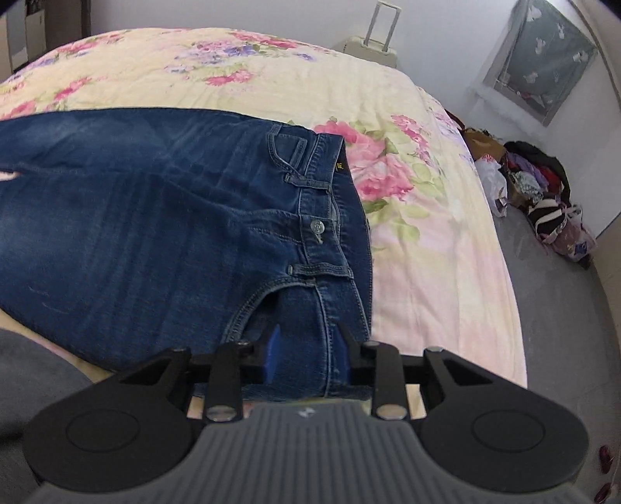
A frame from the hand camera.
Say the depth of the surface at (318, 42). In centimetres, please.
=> about 164.4 centimetres
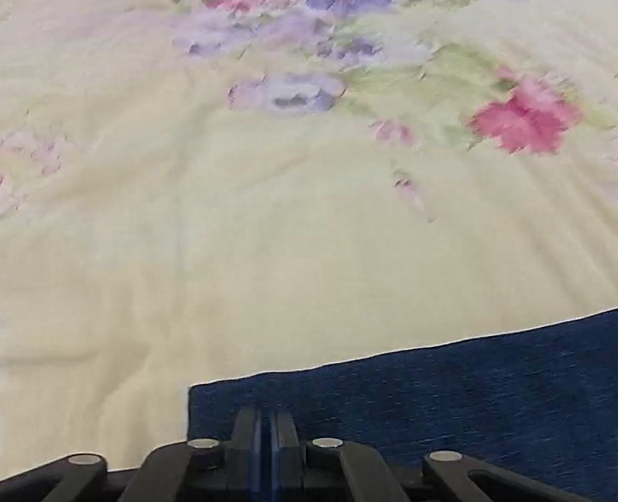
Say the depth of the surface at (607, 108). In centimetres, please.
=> about 37.1 centimetres
